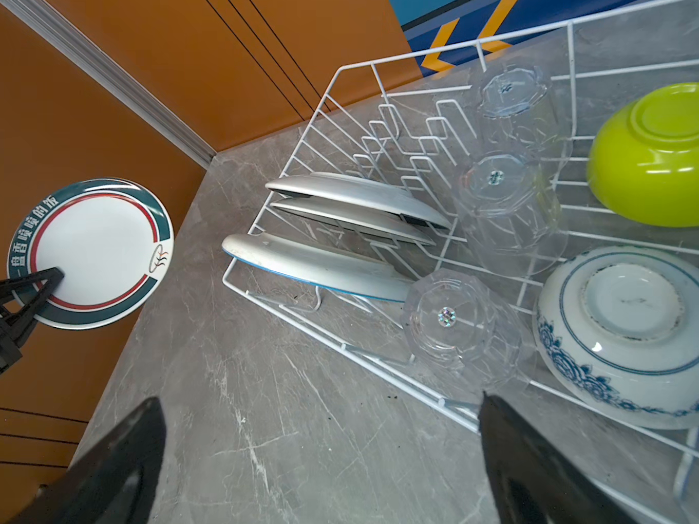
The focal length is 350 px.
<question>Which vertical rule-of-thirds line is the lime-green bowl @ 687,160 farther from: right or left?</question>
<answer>left</answer>
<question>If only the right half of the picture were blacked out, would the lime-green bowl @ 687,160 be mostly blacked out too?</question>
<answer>yes</answer>
